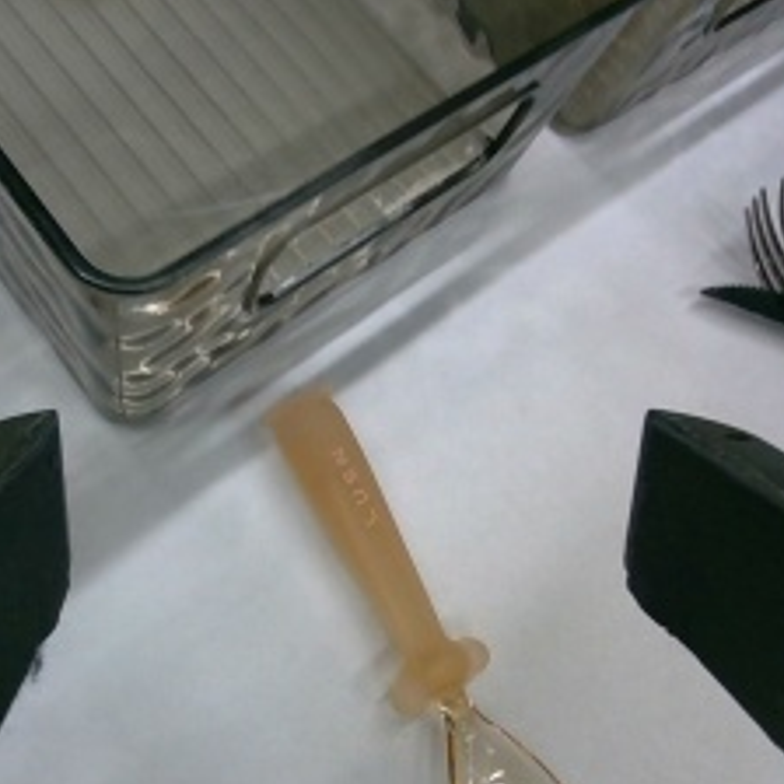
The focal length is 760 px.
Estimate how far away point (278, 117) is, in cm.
22.9
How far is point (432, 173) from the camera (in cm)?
18.9
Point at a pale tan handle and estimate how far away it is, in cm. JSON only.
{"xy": [320, 446], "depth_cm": 18.3}
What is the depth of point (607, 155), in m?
0.250
